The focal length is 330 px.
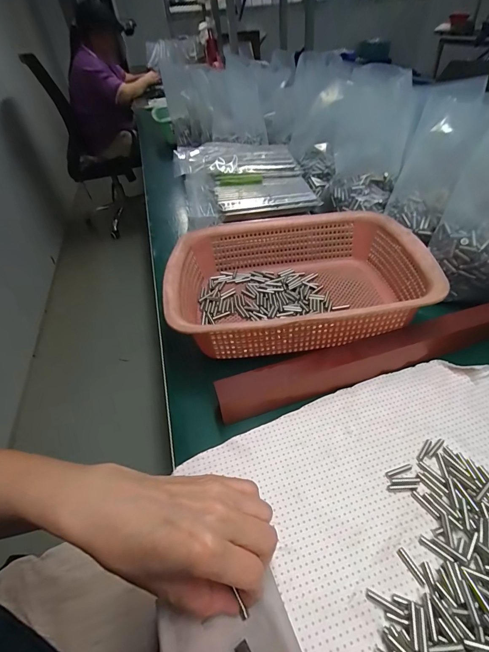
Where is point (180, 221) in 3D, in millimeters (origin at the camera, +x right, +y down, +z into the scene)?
(-121, -203, 644)

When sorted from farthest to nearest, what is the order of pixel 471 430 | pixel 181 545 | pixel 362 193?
pixel 362 193
pixel 471 430
pixel 181 545

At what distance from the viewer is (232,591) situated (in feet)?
0.667

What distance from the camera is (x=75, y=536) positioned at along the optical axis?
193 mm

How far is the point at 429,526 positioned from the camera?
0.769 ft

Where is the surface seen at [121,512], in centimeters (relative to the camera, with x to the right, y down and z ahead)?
(-7.0, 10.8, 19.3)

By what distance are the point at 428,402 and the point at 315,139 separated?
0.524 m

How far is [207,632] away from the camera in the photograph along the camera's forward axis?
20.2cm

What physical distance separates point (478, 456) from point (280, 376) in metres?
0.185

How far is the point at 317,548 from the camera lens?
232 millimetres

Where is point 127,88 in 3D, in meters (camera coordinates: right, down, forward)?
(-0.579, -1.191, 1.690)

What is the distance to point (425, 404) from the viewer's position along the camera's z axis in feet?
1.029

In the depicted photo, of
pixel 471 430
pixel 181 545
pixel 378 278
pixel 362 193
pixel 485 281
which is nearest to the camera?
pixel 181 545

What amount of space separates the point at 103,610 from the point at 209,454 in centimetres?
18.8

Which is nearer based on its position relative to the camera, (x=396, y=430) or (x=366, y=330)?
(x=396, y=430)

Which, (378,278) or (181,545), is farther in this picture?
(378,278)

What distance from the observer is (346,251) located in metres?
0.485

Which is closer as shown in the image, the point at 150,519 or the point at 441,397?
the point at 150,519

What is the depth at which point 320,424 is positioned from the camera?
0.306m

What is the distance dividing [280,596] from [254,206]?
1.422 ft

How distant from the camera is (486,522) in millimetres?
226

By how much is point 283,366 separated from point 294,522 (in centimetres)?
13.1

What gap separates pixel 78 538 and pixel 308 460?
17.7cm
